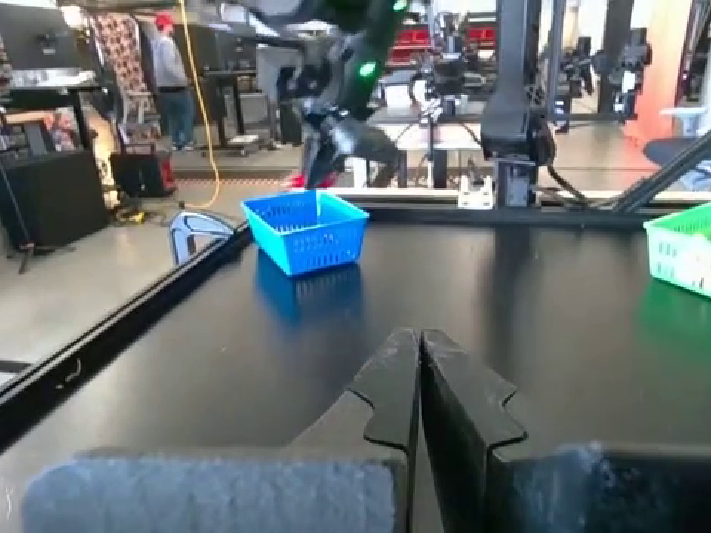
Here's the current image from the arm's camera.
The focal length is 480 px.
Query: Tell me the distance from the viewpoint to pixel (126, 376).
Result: It's about 15.1 inches away.
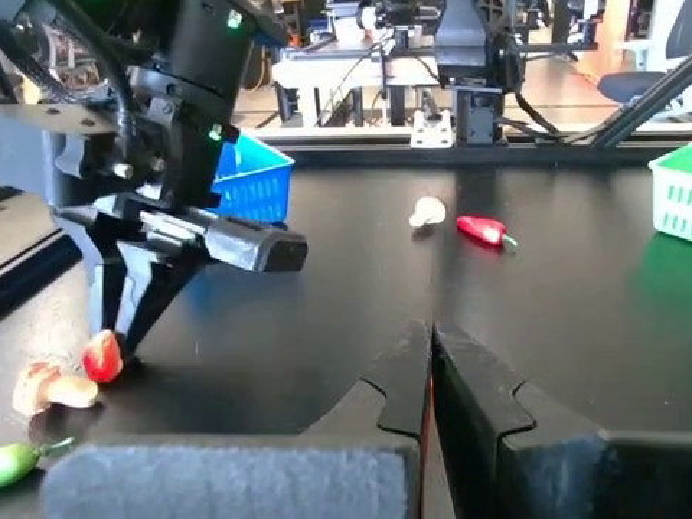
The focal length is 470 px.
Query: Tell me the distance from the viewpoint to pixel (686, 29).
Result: It's about 91.5 inches away.
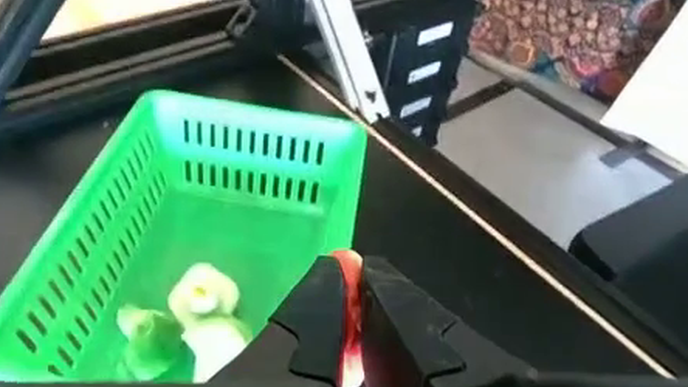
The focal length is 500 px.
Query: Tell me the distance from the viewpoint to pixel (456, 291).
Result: It's about 9.9 inches away.
